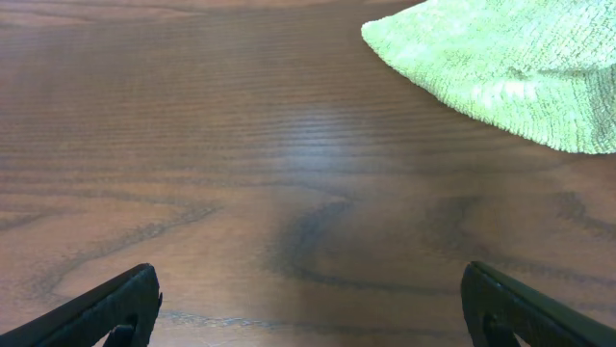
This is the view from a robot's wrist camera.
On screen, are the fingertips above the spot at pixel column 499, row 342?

yes

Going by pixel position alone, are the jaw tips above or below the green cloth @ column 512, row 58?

below

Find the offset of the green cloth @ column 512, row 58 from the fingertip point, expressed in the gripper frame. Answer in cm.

14.3 cm to the right, 5.4 cm up and 15.8 cm forward

